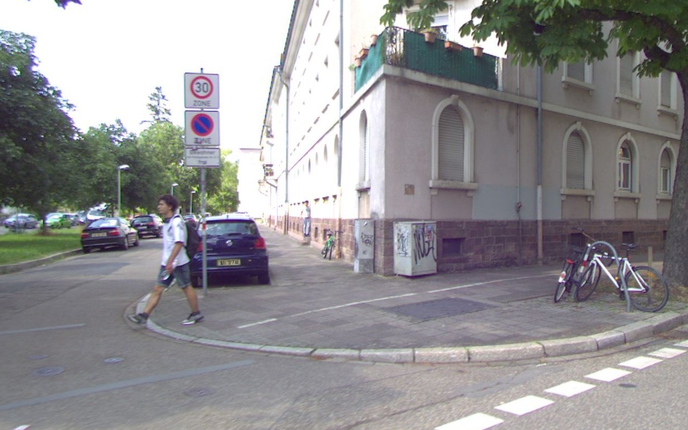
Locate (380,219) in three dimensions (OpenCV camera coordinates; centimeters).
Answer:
(77, 10, 1164)

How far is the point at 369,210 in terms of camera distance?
1301 centimetres

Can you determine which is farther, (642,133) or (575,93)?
(642,133)

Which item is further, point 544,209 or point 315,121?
point 315,121

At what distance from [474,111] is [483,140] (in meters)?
0.71

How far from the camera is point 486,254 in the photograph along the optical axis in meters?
13.0

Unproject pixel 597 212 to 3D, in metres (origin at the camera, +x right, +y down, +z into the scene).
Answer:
(7.56, -0.07, 16.17)

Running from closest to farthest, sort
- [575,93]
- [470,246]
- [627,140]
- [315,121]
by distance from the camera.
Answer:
[470,246]
[575,93]
[627,140]
[315,121]

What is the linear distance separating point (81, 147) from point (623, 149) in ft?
95.7

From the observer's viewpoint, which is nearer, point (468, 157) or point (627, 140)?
point (468, 157)

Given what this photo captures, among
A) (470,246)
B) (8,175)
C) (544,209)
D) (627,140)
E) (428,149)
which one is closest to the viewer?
(428,149)

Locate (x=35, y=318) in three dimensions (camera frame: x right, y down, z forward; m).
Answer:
(-4.28, 1.38, 8.09)

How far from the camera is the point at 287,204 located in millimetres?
36474

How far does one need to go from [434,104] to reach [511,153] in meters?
2.91

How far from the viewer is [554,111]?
14.7 m

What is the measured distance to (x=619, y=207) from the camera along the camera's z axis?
55.8ft

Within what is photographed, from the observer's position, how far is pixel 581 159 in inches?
623

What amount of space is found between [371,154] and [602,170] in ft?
26.5

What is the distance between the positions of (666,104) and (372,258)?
13.4 metres

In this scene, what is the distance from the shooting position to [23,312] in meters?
8.58

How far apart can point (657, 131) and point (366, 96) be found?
1159 cm

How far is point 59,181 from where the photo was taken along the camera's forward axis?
27.5 meters

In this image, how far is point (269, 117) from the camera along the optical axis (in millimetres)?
54083
